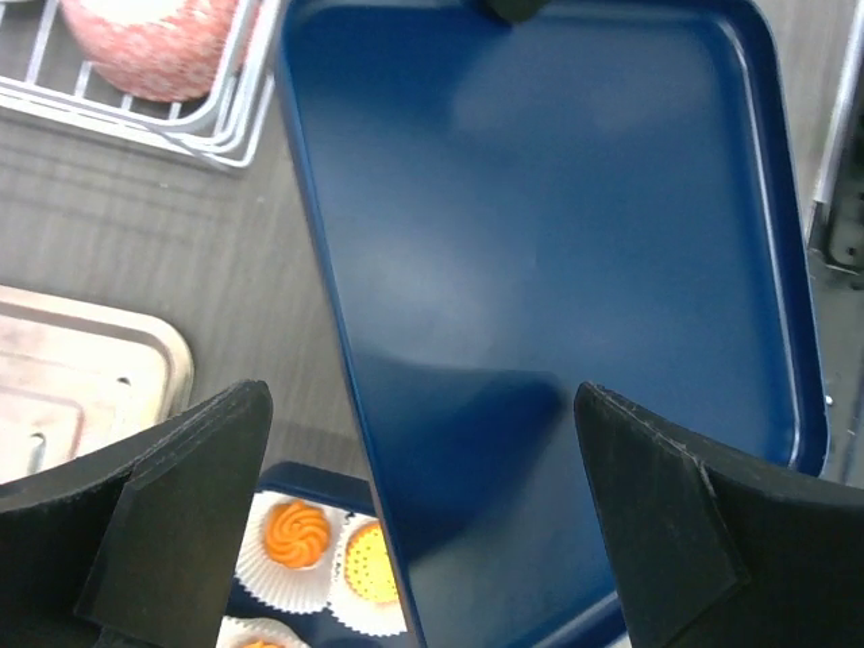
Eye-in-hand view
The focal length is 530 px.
In a pixel editor, which arrow, left or right, would you hold to drag a marker placed on the orange cookie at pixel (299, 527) over to the blue lid?
A: left B: right
=> B
Were the wrist camera rolled upside down about its lens axis, would the orange cookie show up to the left or right of the blue lid?
A: left B: right
=> B
A rangefinder aimed at the orange cookie accidentally measured the blue lid instead. Is the resulting reading for the orange cookie too low or too high?
A: too high B: too low
=> B
With only the camera's flash as light, would the orange cookie receive less flash light than the blue lid?
A: no B: yes
=> B
